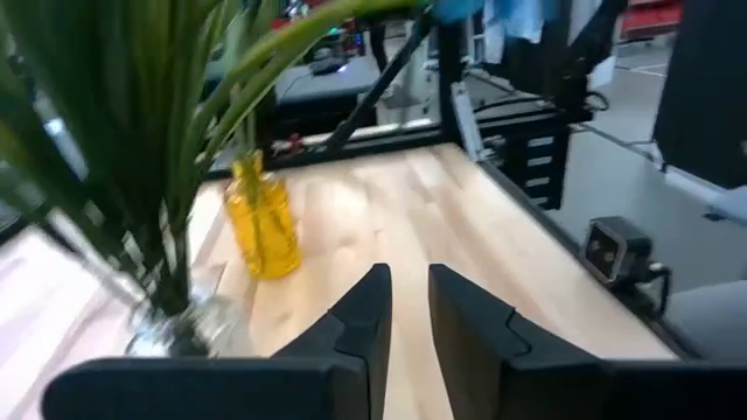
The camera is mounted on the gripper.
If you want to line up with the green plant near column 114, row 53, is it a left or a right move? The green plant near column 114, row 53? left.
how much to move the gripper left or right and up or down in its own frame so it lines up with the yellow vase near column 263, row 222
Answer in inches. The alignment correction needed for the yellow vase near column 263, row 222 in the gripper's frame is 5.0 in to the left and 3.3 in down.
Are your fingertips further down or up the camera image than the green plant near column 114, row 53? The fingertips are further down in the camera image.
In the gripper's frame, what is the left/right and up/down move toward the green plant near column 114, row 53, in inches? Go 3.2 in to the left and 2.4 in up.
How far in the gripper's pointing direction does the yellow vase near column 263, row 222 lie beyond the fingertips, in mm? 259 mm or so.
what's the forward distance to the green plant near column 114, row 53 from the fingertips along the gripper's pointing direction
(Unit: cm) 1.2 cm more.
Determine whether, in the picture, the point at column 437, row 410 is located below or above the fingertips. The point at column 437, row 410 appears below the fingertips in the picture.
